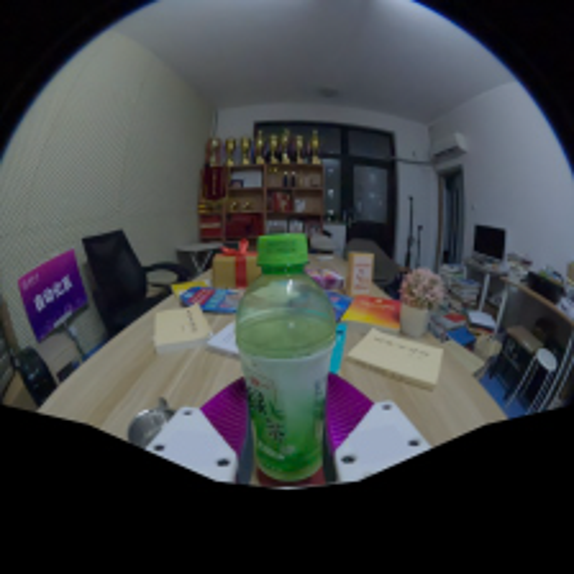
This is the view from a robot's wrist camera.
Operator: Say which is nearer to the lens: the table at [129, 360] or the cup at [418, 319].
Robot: The table.
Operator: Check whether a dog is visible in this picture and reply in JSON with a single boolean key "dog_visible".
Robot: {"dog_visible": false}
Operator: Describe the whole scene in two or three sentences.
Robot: A round fisheye view shows a cluttered office, with a green-capped plastic bottle standing upright close to the camera in front of a light wooden table. Books, colourful papers, a gift box with a red ribbon and a pot of pink flowers are spread over the table. Behind it are a bookcase topped with gold trophies, dark-framed doors, a black office chair on the left and a messy desk with a monitor on the right.
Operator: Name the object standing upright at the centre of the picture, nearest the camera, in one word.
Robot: Bottle
